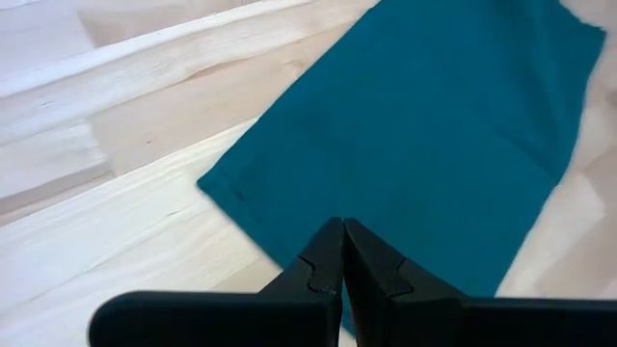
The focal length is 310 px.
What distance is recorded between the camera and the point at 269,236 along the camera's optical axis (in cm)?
22.1

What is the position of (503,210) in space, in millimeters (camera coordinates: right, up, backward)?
(172, -30, -277)

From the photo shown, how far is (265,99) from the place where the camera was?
248 millimetres

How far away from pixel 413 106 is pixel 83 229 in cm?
26.8

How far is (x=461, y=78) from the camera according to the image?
0.30 m

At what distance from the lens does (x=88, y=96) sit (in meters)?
0.21

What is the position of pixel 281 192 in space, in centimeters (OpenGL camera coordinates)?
(-2.2, -1.1, -23.1)

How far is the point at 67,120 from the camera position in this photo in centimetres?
20.7

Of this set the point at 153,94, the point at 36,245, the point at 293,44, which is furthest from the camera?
the point at 293,44

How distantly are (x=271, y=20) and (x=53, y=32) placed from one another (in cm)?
15.9

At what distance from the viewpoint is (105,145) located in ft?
0.69

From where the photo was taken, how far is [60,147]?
0.663 ft

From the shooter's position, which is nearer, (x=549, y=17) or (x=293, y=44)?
(x=293, y=44)

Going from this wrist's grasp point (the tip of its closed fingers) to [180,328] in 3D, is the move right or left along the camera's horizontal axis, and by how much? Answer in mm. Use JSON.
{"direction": "left", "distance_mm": 25}

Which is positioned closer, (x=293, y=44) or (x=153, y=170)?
(x=153, y=170)

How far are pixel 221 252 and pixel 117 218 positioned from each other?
70 millimetres

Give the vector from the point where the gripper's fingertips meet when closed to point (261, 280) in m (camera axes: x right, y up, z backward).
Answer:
(-0.044, -0.052, -0.105)

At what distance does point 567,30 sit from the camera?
0.37m

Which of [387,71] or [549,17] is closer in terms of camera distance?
[387,71]

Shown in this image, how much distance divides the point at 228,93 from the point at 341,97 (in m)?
0.09

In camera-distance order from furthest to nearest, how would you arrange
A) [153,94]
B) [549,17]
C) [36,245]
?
[549,17], [153,94], [36,245]

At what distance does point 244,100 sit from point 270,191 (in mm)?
75

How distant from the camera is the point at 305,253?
0.08m

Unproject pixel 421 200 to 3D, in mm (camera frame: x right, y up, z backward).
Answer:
(92, -20, -259)

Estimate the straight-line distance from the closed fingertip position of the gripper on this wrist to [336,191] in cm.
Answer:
13.3

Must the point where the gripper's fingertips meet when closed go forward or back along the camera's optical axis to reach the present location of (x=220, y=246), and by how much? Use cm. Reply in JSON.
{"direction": "forward", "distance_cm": 10.3}

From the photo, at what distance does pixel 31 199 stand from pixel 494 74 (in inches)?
15.73
